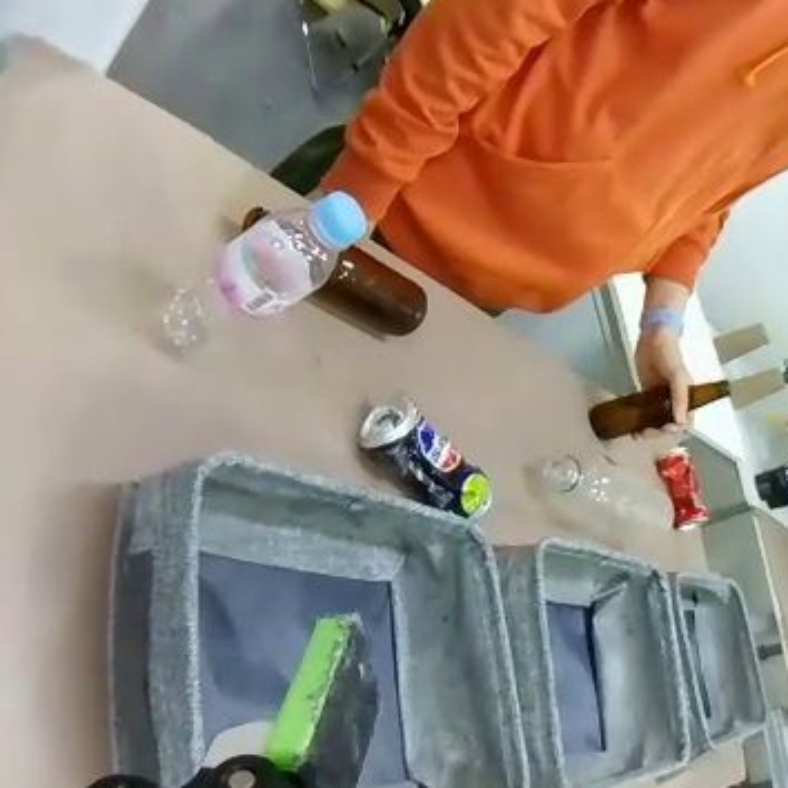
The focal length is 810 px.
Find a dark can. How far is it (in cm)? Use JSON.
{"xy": [404, 439], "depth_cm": 64.6}
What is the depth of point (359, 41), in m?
2.75
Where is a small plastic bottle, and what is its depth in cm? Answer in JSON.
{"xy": [283, 254], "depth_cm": 47.3}
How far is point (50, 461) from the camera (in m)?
0.43
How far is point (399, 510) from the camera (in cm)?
53.6
